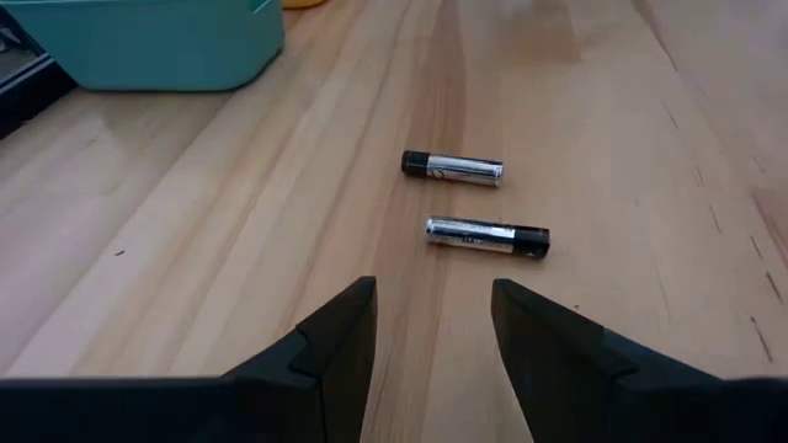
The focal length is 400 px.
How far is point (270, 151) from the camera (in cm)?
20.3
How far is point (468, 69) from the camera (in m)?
0.24
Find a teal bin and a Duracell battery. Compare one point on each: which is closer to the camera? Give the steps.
Teal bin: at (129, 44), depth: about 22.9 cm
Duracell battery: at (477, 171), depth: about 16.5 cm
Comparison: 16.5 < 22.9
Answer: Duracell battery
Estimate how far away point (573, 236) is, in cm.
14.6
